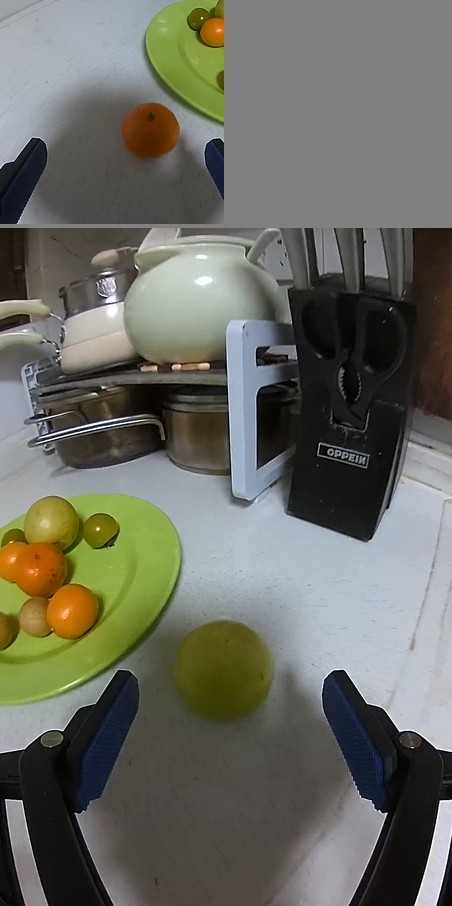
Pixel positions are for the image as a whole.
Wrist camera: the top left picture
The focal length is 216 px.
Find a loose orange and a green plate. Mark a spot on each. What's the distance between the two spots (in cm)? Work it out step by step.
Loose orange: pixel (150, 129), depth ≈ 13.5 cm
Green plate: pixel (184, 68), depth ≈ 19.8 cm
Gap in the image plane ≈ 5.9 cm
Depth gap = 19.8 - 13.5 = 6.3 cm
Straight-line distance = sqrt(gap in the image plane^2 + depth gap^2) = sqrt(5.9^2 + 6.3^2) = 8.6 cm
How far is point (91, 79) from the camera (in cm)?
21.5
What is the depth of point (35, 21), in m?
0.31
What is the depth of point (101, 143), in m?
0.17
